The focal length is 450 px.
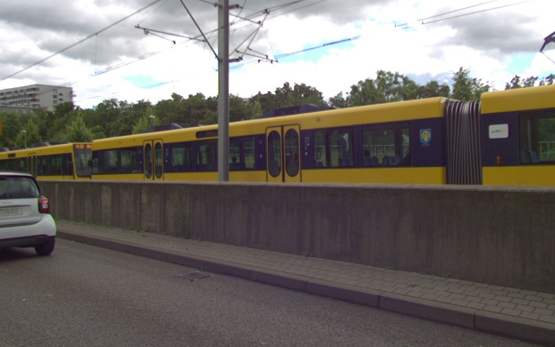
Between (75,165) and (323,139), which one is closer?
(323,139)

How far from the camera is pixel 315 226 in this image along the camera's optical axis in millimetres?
6584

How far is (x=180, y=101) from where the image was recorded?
75.2 m

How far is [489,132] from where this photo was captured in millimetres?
10430

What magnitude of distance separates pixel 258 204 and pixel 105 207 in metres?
5.12

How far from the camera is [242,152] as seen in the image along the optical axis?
1543cm

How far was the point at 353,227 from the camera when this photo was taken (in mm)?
6128

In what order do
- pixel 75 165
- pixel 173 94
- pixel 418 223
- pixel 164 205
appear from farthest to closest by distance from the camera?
pixel 173 94
pixel 75 165
pixel 164 205
pixel 418 223

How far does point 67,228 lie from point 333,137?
34.2 feet

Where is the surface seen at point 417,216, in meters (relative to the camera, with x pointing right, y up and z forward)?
(1.73, -0.52, 5.54)

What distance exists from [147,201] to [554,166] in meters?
8.70

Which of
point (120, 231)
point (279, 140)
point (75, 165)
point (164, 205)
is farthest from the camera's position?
point (75, 165)

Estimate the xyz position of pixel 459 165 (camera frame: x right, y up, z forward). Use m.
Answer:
(4.36, 0.19, 10.68)

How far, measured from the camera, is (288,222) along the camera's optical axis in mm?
6920

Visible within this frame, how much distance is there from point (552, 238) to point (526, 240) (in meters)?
0.24

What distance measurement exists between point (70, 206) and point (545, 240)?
22.1 feet

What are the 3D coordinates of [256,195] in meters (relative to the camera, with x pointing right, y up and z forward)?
(-0.34, -0.35, 7.33)

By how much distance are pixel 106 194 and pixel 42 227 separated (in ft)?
12.8

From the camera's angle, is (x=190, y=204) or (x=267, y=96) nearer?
(x=190, y=204)

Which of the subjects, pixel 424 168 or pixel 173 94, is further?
pixel 173 94

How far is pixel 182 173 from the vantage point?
17757mm

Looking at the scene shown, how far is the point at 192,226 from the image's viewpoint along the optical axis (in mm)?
8554

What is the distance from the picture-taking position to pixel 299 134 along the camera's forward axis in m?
15.0
